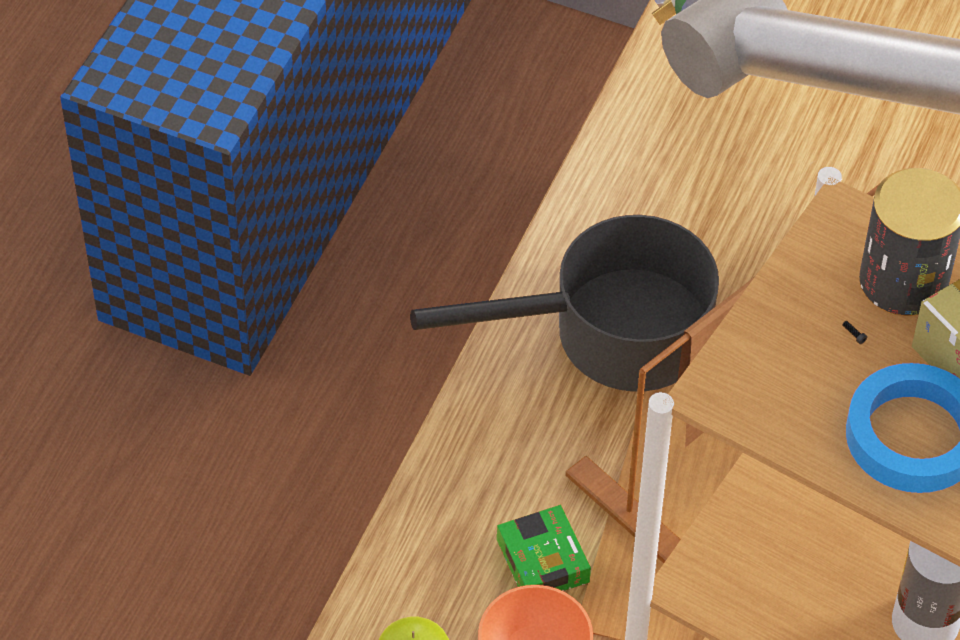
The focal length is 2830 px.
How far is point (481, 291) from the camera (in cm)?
395.8
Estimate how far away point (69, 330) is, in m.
3.912
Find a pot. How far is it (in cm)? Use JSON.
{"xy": [614, 299], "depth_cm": 310.3}
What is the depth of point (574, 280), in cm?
308.8
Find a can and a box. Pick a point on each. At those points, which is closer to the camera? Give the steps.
Can: at (910, 240), depth ≈ 224.8 cm
Box: at (544, 550), depth ≈ 288.0 cm
Compare the depths: 224.8 < 288.0
Closer to the camera: can
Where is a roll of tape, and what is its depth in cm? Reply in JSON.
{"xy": [888, 460], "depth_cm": 221.8}
